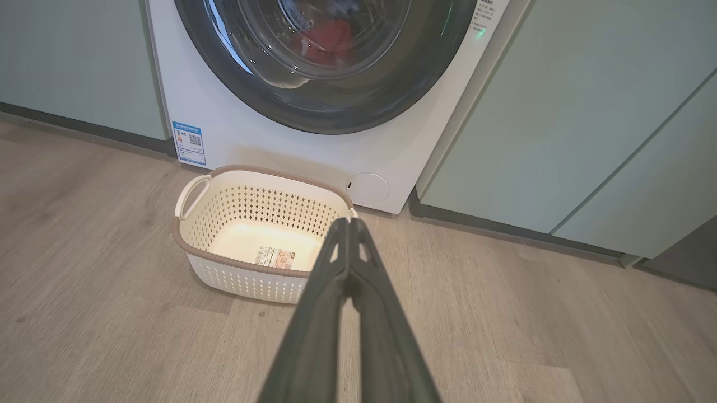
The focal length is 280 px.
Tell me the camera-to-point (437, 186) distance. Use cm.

71.6

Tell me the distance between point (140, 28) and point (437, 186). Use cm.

72.9

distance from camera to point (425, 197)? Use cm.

74.7

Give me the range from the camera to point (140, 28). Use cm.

51.2

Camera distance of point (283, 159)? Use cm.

69.1

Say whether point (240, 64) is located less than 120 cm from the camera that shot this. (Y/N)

Y

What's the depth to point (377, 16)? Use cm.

47.1

